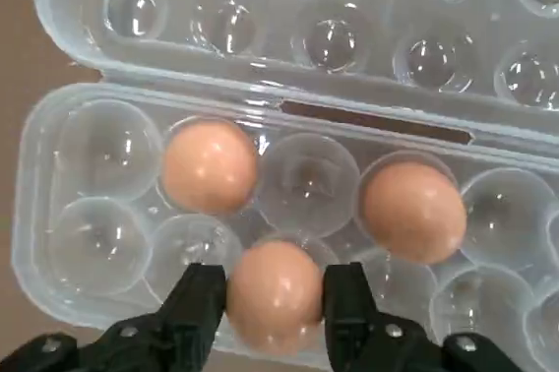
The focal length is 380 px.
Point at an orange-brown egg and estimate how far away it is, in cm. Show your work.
Location: (211, 156)
Endpoints: (162, 167), (256, 167)
Size in pixels = 256 − 162 = 94 px
Physical size ≈ 4.0 cm
Distance = focal length × physical size / size in pixels = 380 × 4.0 / 94 = 16.2 cm
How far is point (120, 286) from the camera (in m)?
0.187
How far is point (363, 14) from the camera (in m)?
0.177
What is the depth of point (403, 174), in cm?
16.6
